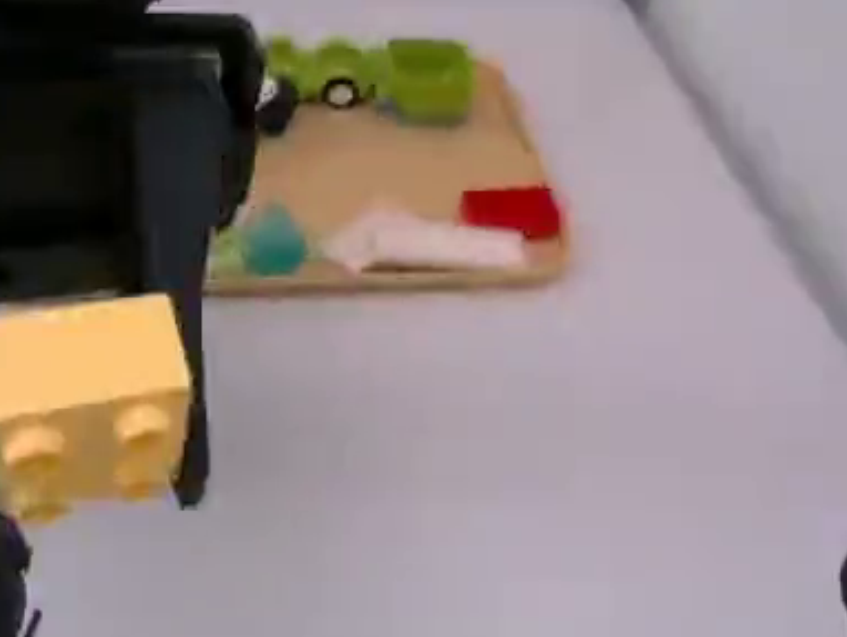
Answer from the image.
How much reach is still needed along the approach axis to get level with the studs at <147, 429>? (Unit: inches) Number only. 1.2
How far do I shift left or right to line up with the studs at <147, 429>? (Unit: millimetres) left by 43
